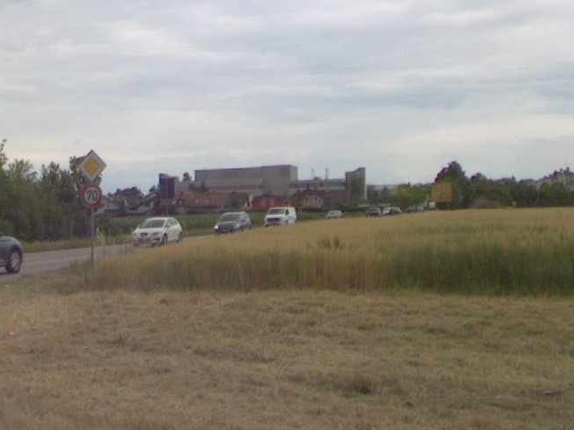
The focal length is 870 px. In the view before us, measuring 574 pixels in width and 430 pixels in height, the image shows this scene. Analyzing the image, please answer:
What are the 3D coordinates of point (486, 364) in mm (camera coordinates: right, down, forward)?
(2037, 1517, 9737)

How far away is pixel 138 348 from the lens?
9.98 m

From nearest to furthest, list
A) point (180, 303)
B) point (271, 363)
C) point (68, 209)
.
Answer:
point (271, 363) < point (180, 303) < point (68, 209)

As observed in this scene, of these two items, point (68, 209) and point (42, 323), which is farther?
point (68, 209)

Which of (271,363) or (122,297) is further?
(122,297)

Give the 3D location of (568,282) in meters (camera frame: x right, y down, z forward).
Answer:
(4.76, 1.14, 16.46)

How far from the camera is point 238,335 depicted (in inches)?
430

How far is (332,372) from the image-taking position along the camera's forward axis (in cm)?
881

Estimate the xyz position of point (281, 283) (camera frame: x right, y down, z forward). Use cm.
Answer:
(-15, 130, 1729)

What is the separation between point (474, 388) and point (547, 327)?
4733mm

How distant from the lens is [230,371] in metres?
8.64

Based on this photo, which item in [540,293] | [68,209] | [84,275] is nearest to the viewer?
[540,293]

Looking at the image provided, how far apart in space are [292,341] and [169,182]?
56.3 meters

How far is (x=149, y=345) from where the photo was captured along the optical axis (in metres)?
10.1

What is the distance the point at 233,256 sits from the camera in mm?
17640

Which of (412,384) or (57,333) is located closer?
(412,384)

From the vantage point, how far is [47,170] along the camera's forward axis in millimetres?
66105

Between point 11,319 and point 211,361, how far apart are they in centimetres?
411

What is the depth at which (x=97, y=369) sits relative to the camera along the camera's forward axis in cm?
873

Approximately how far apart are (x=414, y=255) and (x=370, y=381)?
9630 mm

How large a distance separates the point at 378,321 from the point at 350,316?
1008mm

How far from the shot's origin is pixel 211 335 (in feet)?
36.3

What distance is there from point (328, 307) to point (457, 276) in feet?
13.8
